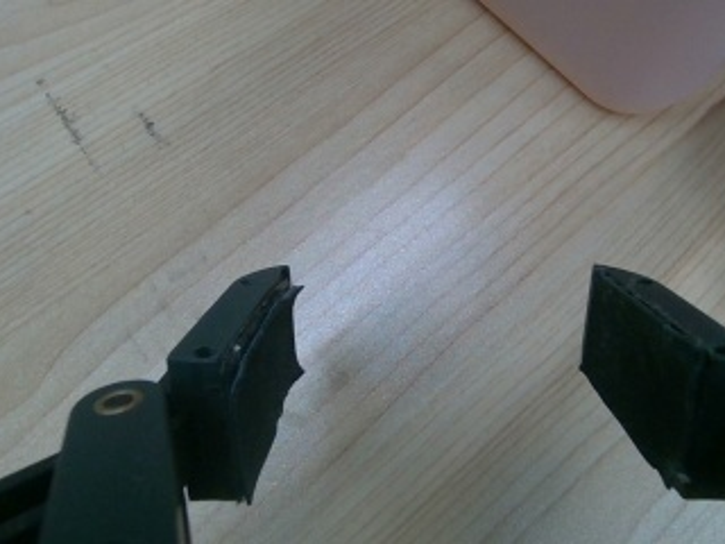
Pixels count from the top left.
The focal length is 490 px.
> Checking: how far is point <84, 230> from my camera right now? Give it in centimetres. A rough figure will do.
15
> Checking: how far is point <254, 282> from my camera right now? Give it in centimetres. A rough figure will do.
9
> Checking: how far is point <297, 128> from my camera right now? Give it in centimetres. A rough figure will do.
16
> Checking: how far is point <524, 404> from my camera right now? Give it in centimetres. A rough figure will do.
13
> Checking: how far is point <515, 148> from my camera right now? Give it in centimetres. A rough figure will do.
15
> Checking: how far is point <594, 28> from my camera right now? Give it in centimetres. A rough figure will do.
13
